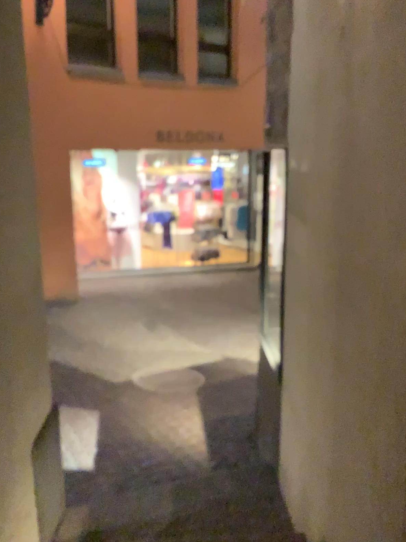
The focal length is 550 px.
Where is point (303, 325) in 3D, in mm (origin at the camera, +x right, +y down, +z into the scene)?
(489, 266, 2666)

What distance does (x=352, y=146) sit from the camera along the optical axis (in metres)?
1.82

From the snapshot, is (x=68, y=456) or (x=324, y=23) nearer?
(x=324, y=23)

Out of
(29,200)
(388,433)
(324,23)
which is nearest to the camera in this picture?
(388,433)

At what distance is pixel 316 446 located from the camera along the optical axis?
2495 mm

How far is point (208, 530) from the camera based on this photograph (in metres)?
2.92

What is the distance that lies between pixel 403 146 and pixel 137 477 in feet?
9.63

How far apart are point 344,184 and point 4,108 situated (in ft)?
4.47

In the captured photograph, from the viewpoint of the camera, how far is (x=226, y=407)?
4888 mm

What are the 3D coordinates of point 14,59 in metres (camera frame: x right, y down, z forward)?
(-0.80, -0.89, 2.32)

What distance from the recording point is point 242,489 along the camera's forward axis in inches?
134

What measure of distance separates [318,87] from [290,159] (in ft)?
1.51

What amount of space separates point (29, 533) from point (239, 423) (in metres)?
2.32

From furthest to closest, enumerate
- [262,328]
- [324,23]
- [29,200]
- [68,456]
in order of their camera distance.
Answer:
[262,328]
[68,456]
[29,200]
[324,23]

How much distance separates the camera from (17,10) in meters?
2.38

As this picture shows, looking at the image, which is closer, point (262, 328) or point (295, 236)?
point (295, 236)

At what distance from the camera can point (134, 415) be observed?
4.64 metres

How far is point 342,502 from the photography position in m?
2.04

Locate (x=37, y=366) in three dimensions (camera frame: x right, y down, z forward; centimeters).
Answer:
(-79, 46, 268)

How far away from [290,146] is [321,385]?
3.81 ft

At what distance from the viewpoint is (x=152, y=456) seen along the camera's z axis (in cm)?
394

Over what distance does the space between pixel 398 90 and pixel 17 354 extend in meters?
1.81
